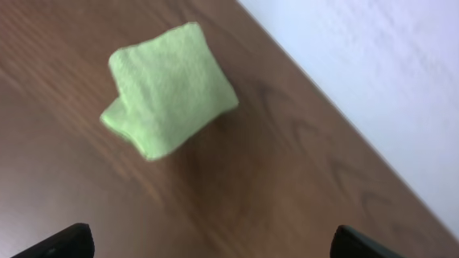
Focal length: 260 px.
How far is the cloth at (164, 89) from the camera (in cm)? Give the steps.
True span: about 17.5 cm
Opposite edges: (103, 122), (216, 63)
Span in the image = sqrt((216 - 103)^2 + (122 - 63)^2) = 127 px
Depth = focal length * true span / span in the image = 260 * 17.5 / 127 = 35.8 cm
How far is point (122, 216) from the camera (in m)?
0.324
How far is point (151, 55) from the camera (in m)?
0.344
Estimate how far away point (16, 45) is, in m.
0.311
